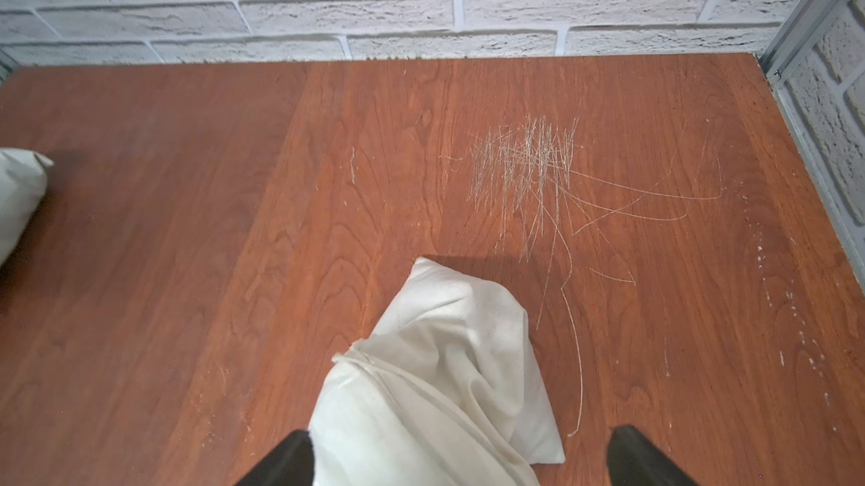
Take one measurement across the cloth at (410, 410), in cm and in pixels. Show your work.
Physical size ≈ 15.9 cm
Edge pixels: (314, 410), (551, 410)
Size in the image = 551 - 314 = 237 px
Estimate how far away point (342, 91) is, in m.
0.465
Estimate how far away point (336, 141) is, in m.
0.426
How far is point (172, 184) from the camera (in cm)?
41.6
